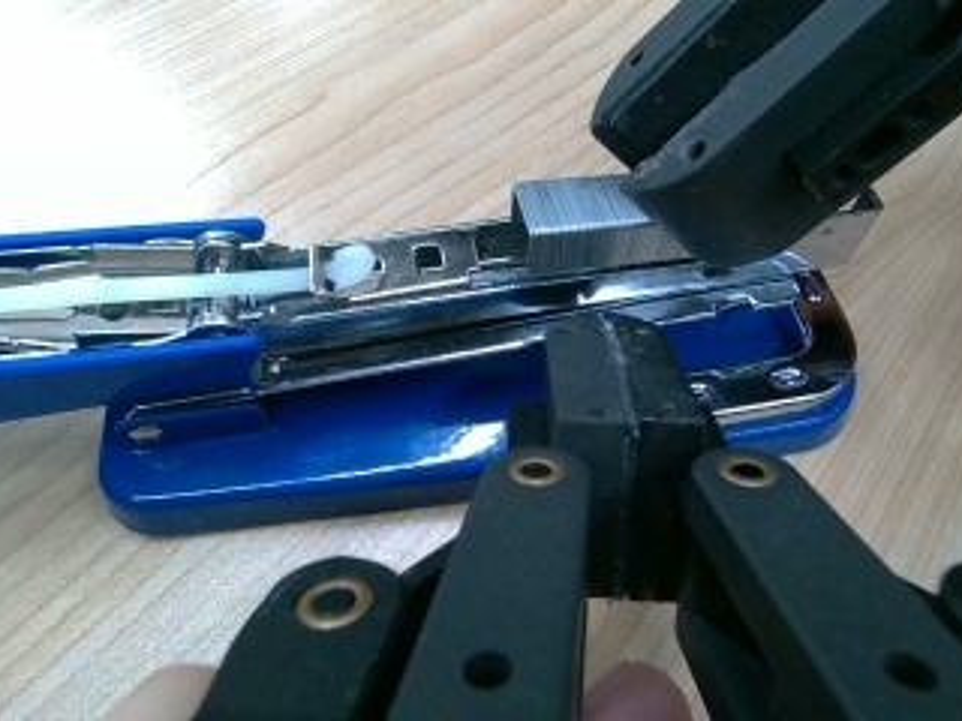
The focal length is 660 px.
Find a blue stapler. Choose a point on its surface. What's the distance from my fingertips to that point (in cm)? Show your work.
Where the fingertips would meet: pixel (590, 404), depth ≈ 11.4 cm
Blue stapler: pixel (308, 377), depth ≈ 10.1 cm
Forward = object depth − fingertip depth = 10.1 − 11.4 = -1.3 cm
Right of the fingertips ≈ -4.5 cm
Down from the fingertips ≈ -0.5 cm
Total distance = √(forward² + right² + down²) = √((-1.3)² + (-4.5)² + (-0.5)²) = 4.7 cm
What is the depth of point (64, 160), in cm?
15.3
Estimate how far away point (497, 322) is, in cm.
10.5
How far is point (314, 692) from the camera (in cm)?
4.5
